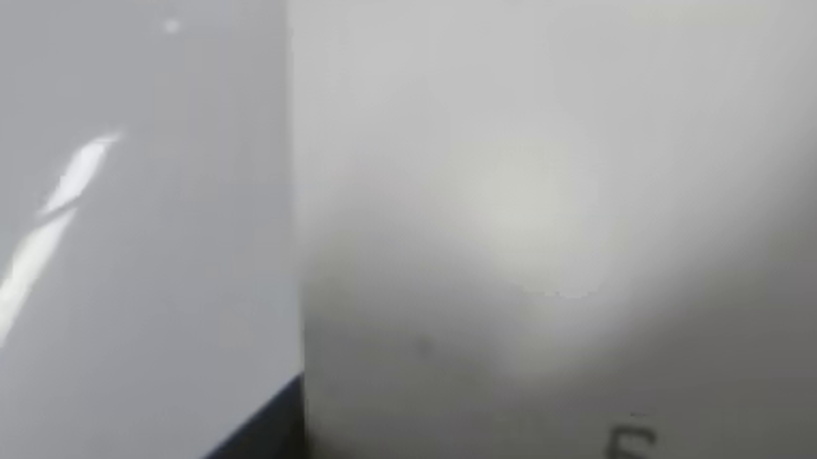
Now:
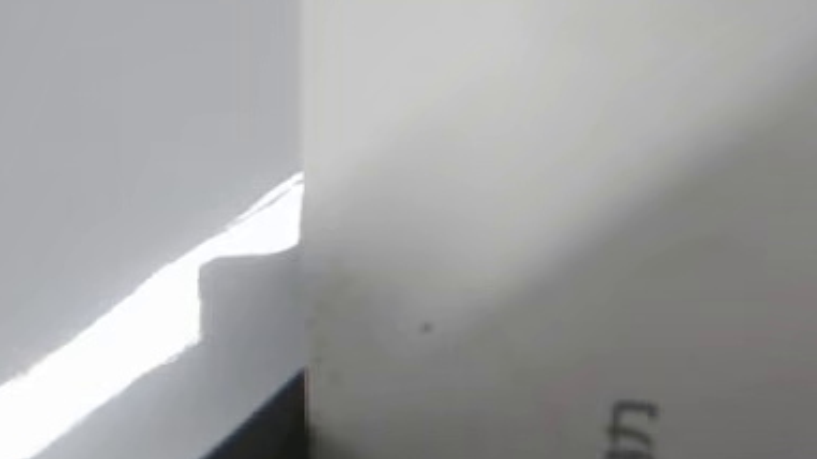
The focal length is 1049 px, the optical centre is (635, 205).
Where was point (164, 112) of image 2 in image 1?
out of view
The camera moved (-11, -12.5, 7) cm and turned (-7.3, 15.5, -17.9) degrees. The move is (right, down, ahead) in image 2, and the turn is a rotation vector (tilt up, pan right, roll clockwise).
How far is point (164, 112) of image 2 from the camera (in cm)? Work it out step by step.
In image 1: out of view, so can't triangulate
Estimated depth ≈ 13.5 cm
